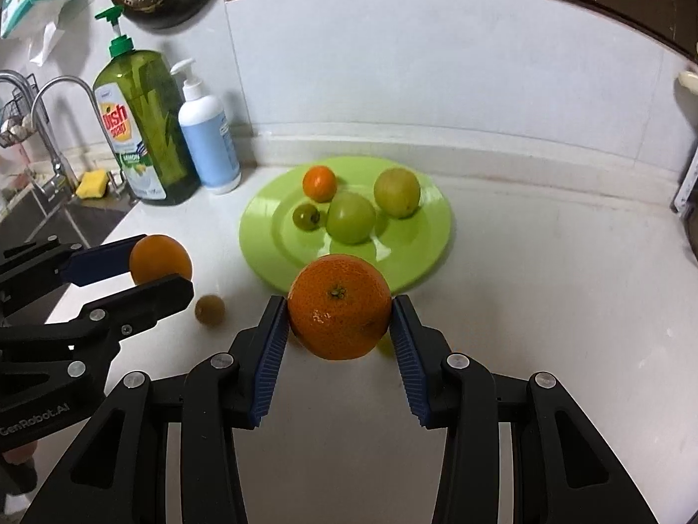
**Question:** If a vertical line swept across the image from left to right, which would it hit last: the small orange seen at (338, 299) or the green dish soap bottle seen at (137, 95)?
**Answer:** the small orange

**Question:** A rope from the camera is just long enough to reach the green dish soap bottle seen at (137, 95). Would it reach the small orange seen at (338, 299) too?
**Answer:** yes

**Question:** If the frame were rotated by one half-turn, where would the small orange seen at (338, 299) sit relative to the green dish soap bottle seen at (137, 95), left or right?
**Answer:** left

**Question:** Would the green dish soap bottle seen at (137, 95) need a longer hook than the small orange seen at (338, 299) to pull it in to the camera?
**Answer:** yes

